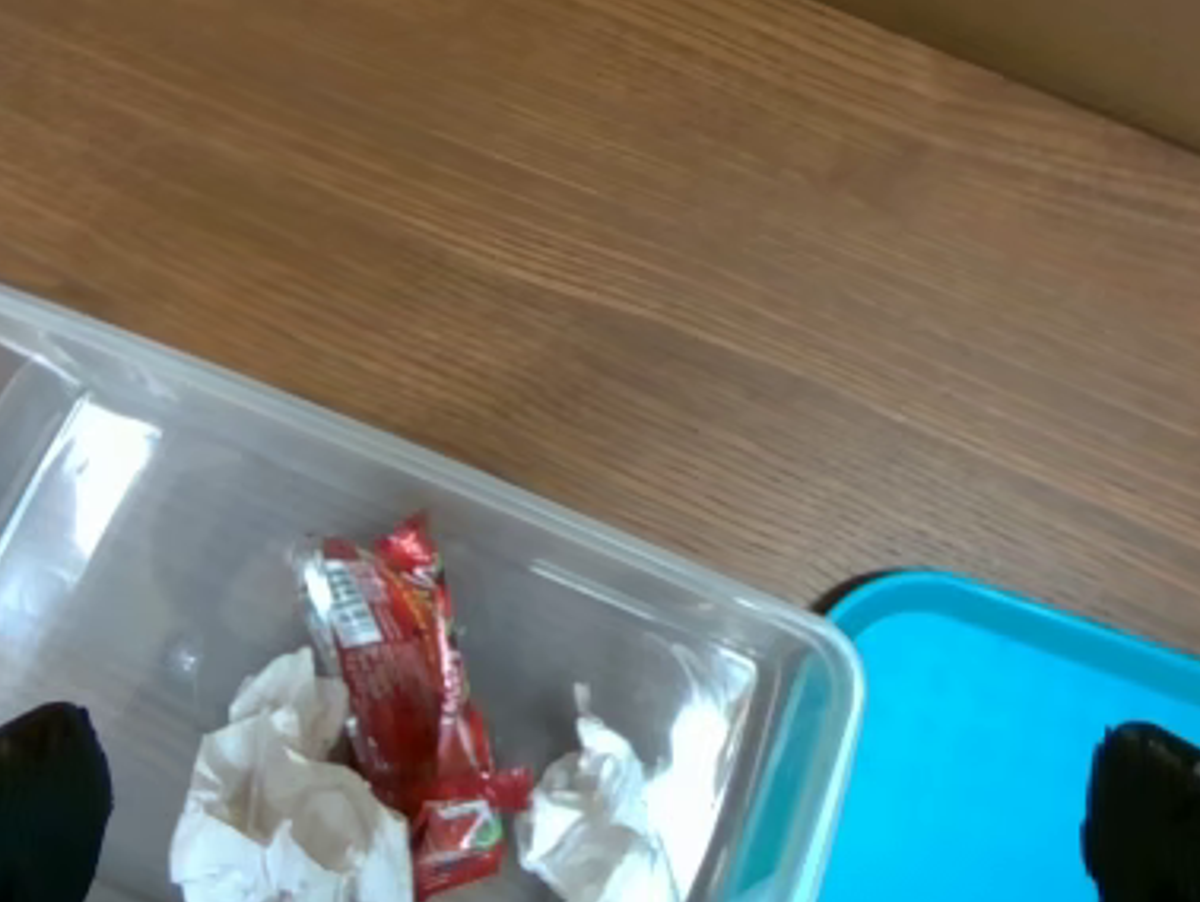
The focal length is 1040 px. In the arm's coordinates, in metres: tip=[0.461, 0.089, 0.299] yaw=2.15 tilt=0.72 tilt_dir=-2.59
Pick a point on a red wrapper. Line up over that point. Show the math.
Red wrapper: pixel (414, 713)
Where the gripper would land: (576, 695)
Offset right in the image ~ -0.055 m
Offset up in the image ~ -0.006 m
Image right, in the arm's axes = (cos(yaw), sin(yaw)) = (cos(2.15), sin(2.15)) = (-0.547, 0.837)
Image up, in the arm's axes = (-sin(yaw), cos(yaw)) = (-0.837, -0.547)
Move = offset right * image right + offset up * image up = -0.055 * (-0.547, 0.837) + (-0.006) * (-0.837, -0.547) = (0.035, -0.043) m
Goal = tip + move = (0.461, 0.089) + (0.035, -0.043) = (0.496, 0.046) m
Length of the move = sqrt(0.035**2 + (-0.043)**2) = 0.055 m
Already lined up (within 0.02 m)? 0.055 >= 0.02, so no
